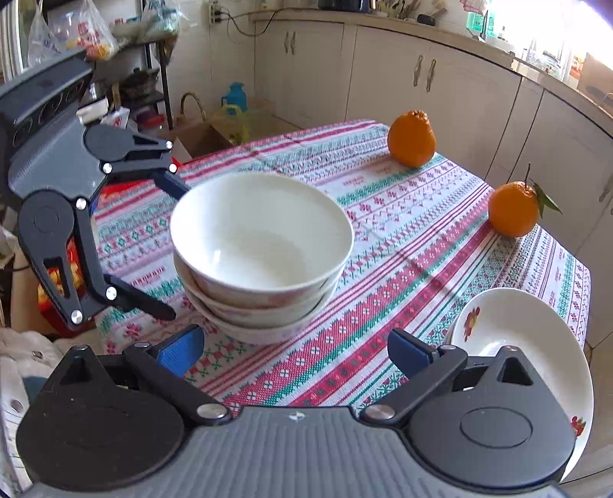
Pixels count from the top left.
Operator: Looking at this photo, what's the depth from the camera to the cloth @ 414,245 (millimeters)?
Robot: ~298mm
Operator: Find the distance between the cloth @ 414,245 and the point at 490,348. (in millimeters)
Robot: ~140mm
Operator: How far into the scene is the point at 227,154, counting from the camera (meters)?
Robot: ~0.406m
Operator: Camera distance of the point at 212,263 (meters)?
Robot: ~0.190m
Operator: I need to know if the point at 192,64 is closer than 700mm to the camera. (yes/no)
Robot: no
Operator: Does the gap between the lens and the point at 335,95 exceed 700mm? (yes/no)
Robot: yes
